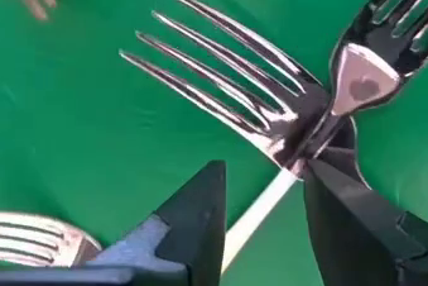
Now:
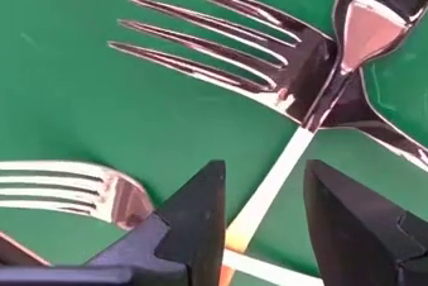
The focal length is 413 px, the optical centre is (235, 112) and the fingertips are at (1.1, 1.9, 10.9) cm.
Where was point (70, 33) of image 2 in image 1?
[52, 89]
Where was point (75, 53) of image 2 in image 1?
[54, 108]
